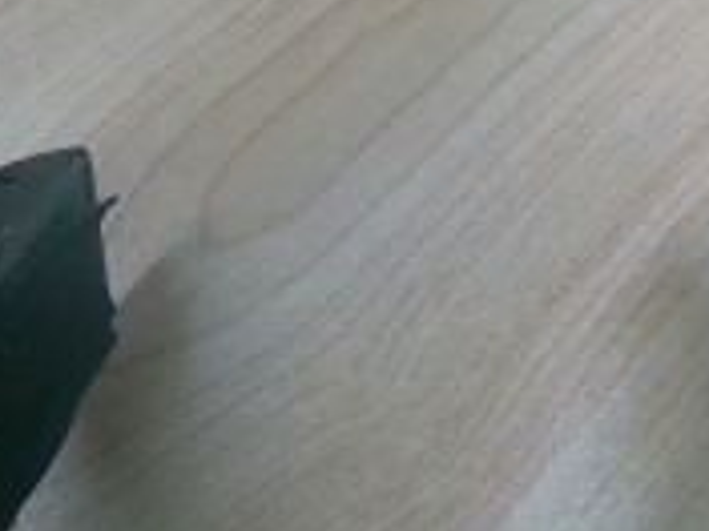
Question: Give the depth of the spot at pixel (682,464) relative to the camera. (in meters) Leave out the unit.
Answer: 0.098

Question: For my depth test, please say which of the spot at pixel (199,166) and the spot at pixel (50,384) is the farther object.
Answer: spot at pixel (199,166)

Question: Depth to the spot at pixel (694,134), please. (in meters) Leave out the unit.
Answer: 0.113

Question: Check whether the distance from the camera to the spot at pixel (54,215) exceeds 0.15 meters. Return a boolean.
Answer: False

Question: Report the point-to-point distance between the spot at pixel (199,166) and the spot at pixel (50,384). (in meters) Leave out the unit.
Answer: 0.041

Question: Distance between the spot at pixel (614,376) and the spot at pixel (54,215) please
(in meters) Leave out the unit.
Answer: 0.064

